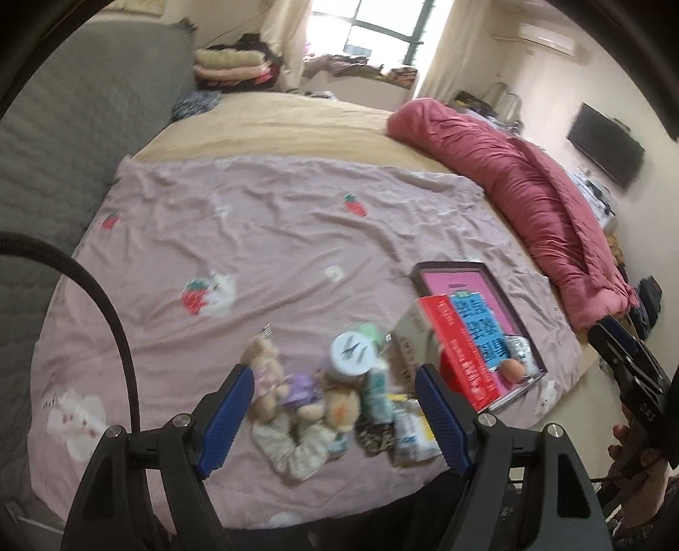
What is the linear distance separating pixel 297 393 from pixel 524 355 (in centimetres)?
43.3

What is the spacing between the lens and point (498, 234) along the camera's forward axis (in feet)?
2.38

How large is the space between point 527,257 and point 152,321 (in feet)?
3.44

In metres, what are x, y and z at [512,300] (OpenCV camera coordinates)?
(0.441, 0.011, 0.544)

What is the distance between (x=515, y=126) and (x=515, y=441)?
135.12 inches

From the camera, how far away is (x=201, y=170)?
555 mm

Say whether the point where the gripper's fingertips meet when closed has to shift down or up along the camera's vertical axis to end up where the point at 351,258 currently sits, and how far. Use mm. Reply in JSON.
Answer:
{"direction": "up", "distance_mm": 107}

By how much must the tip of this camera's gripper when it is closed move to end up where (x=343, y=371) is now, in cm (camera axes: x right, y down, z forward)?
(0.8, 4.3, 12.9)

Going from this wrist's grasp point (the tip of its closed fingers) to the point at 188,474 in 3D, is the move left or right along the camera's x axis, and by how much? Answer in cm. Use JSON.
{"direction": "left", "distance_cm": 4.0}

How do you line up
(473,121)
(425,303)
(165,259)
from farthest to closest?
(473,121), (165,259), (425,303)

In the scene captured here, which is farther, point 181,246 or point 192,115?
point 192,115

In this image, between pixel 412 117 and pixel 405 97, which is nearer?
pixel 412 117

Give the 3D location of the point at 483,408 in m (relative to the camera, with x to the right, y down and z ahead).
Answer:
(0.182, 0.140, 0.264)

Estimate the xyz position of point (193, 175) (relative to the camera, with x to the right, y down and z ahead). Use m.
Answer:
(-0.363, -0.306, 0.540)

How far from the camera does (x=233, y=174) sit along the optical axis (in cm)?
57.2

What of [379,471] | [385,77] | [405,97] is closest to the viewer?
[379,471]

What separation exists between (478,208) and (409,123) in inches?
21.61

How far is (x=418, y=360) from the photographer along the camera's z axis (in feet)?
1.15

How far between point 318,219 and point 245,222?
0.514 feet

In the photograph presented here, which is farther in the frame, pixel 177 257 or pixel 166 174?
pixel 166 174

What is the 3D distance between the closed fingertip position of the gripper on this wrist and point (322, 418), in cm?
17.6

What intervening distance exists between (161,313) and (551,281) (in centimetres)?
105.9

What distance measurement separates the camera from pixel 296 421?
0.28 meters

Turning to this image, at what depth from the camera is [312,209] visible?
1.831ft

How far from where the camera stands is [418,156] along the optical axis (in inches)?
40.22

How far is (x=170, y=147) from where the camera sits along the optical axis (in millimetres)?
651

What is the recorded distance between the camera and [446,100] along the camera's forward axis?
7.955 feet
